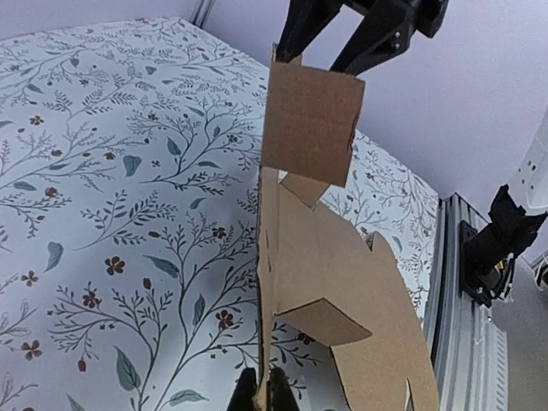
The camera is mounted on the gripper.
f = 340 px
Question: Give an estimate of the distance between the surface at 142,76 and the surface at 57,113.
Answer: Around 163 mm, point to point.

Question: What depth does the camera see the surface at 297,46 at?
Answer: Roughly 214 mm.

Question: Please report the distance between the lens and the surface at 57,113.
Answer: Approximately 321 mm.

